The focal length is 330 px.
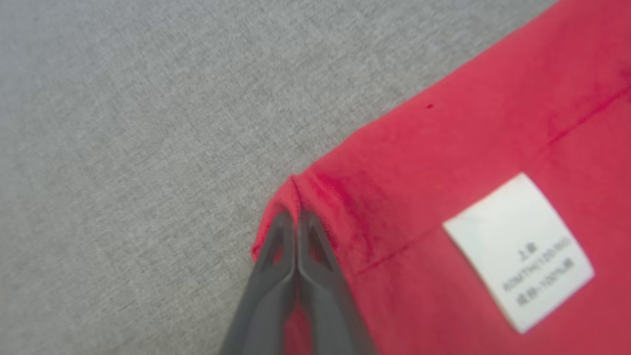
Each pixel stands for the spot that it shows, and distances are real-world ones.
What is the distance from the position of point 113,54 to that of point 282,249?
106mm

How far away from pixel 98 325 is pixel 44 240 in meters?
0.036

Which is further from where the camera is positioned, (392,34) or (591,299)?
(392,34)

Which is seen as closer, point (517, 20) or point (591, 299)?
point (591, 299)

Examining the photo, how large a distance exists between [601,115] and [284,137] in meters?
0.096

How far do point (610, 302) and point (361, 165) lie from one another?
73 millimetres

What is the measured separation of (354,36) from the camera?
11.4cm

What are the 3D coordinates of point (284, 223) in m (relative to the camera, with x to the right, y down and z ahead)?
(-0.008, 0.013, 0.091)

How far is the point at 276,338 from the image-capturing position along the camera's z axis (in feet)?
0.208

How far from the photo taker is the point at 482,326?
8.6cm

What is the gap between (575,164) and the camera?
0.310ft

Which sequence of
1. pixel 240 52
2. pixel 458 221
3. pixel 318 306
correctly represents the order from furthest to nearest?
pixel 240 52 → pixel 458 221 → pixel 318 306

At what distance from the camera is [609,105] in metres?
0.099

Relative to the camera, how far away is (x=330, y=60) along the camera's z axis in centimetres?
11.2

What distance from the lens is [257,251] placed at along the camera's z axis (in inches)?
3.77

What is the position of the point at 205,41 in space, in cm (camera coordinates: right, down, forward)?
(-4.1, -5.1, 12.1)

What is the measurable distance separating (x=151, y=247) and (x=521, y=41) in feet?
0.437

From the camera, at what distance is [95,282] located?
3.88 inches

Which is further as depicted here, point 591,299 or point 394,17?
point 394,17

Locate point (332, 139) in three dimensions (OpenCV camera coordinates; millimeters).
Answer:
(6, -12, 104)

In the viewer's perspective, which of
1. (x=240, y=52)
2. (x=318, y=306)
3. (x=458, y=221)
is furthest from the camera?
(x=240, y=52)

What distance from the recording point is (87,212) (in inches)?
4.16

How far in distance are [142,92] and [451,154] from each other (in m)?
0.109
